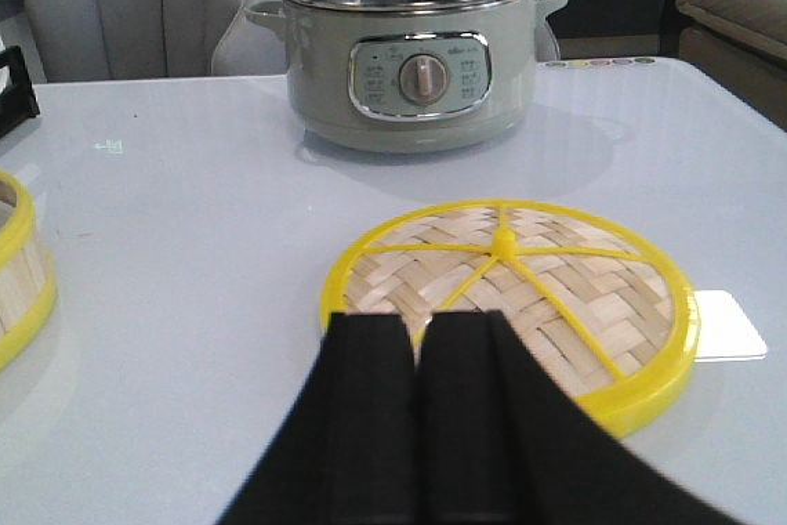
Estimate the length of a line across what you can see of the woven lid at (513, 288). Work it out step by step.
Real size: about 21.4 cm
Opposite edges: (372, 232), (691, 359)
Apparent size = sqrt((691 - 372)^2 + (359 - 232)^2) = 343 px
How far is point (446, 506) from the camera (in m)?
0.075
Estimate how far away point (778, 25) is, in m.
1.332
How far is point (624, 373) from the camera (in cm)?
33.5
